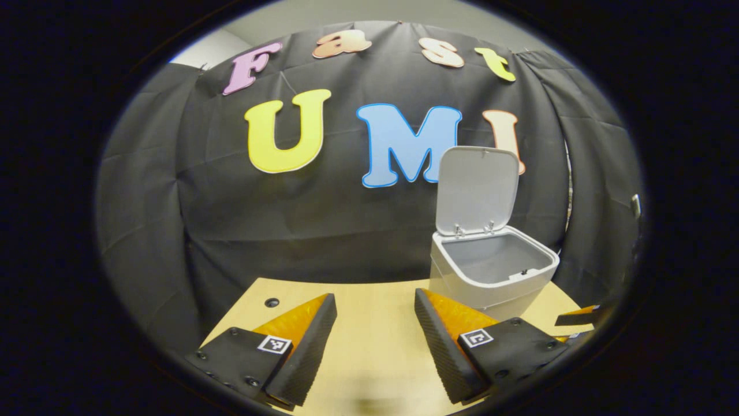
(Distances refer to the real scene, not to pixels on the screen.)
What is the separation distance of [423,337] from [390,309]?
15.8 centimetres

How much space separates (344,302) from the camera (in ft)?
1.808

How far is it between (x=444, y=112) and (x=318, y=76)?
51.1cm

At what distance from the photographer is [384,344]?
1.190ft

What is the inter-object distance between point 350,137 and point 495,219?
534mm

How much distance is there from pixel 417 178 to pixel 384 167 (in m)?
0.122

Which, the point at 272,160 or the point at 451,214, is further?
the point at 272,160

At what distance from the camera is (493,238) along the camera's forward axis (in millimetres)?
378

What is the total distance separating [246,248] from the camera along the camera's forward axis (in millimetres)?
652

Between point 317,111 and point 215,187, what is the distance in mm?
565

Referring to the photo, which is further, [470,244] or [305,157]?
[305,157]

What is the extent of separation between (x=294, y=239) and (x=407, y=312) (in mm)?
494

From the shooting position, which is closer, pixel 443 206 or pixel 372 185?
pixel 443 206

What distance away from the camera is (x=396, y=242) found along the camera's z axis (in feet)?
2.199

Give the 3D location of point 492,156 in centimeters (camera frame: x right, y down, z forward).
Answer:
(26.6, -13.7, 31.9)

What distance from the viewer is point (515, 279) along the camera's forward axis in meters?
0.186

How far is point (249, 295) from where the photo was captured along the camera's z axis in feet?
1.795

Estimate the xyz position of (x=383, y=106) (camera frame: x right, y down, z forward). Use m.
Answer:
(0.049, -0.432, 0.562)

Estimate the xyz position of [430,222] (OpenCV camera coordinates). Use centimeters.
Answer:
(22.5, 4.4, 66.0)

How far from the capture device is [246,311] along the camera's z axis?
17.71 inches

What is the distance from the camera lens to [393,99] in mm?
555
